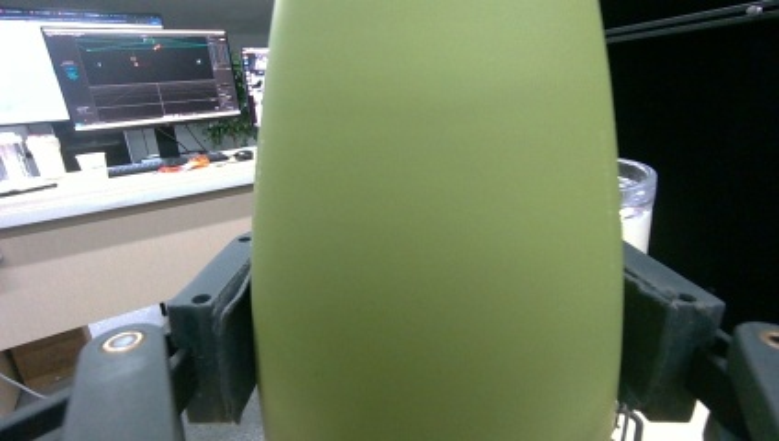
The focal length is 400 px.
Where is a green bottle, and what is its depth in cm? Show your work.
Location: (432, 239)
Edge pixels: (254, 220), (618, 220)
Apparent size = 618 - 254 = 364 px
Actual size ≈ 5.7 cm
Depth = focal length · actual size / apparent size = 400 · 5.7 / 364 = 6.3 cm
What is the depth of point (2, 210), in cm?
105.9
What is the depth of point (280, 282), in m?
0.063
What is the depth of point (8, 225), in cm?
106.3
